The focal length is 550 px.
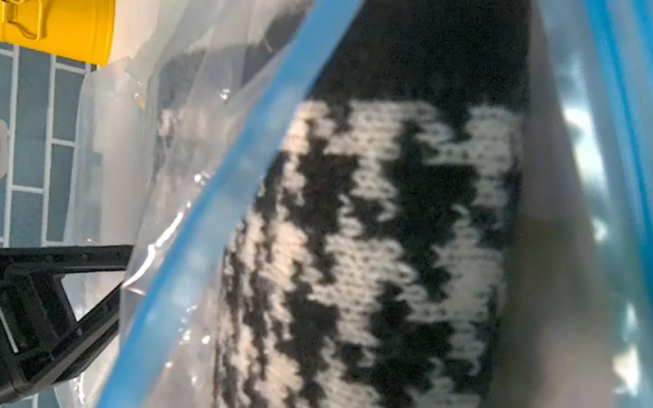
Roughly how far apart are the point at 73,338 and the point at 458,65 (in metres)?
0.227

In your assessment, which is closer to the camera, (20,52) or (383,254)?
(383,254)

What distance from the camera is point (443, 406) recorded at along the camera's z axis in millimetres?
88

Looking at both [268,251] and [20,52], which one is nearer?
[268,251]

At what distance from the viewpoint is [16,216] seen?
0.718 m

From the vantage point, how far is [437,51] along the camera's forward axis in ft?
0.295

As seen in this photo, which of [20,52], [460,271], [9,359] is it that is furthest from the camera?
[20,52]

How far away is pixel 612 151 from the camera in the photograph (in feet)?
0.314

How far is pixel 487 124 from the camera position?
8.9 cm

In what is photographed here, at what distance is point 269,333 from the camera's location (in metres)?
0.102

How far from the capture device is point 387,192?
0.295 ft

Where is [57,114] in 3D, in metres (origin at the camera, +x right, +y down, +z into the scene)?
(-0.347, -0.103, 0.749)

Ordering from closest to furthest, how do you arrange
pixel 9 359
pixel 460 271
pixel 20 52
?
pixel 460 271
pixel 9 359
pixel 20 52

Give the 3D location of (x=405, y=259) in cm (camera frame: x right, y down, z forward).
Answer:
(1.3, 0.9, 8.9)

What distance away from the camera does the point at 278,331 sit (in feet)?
0.328

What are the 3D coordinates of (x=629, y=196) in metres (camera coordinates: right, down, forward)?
(0.051, -0.001, 0.092)

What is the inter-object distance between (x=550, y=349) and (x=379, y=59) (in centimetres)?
5.8

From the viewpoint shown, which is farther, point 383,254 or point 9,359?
point 9,359

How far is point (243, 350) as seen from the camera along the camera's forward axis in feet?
0.364

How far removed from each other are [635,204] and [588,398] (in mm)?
32

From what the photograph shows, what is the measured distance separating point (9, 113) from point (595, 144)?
2.529ft
